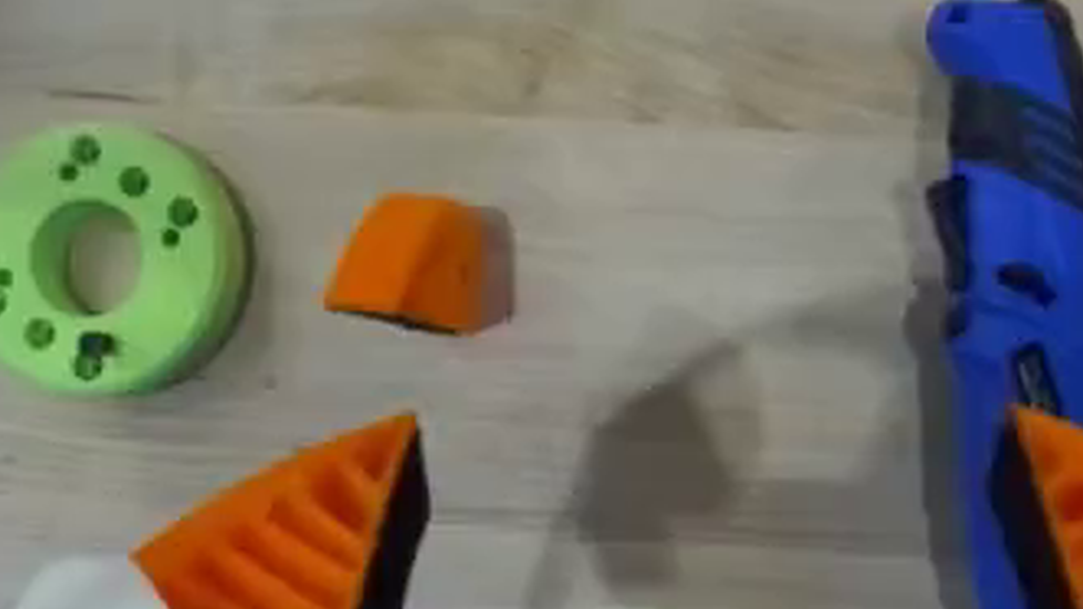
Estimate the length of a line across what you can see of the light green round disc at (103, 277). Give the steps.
Actual size ~ 8.7 cm
Edge pixels: (103, 126), (103, 394)
Apparent size = 394 - 126 = 268 px
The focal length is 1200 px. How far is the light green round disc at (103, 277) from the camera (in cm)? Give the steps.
Depth = focal length * actual size / apparent size = 1200 * 8.7 / 268 = 39.0 cm
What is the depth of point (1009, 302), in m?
0.35
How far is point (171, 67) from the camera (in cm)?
40.6
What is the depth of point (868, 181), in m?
0.40
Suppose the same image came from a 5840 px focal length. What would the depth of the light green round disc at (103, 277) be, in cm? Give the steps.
Depth = focal length * actual size / apparent size = 5840 * 8.7 / 268 = 189.6 cm
